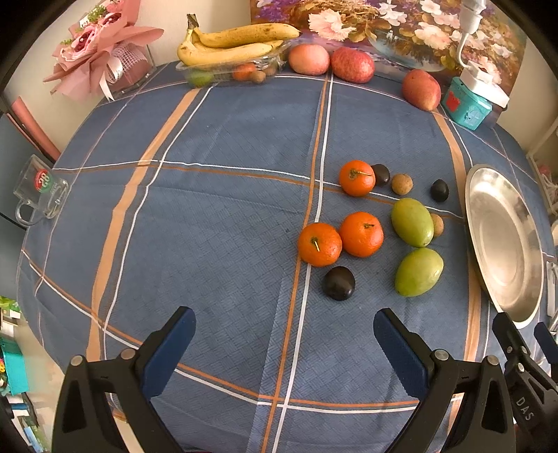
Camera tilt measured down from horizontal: 67°
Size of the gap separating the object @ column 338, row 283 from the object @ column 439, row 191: 14.8 centimetres
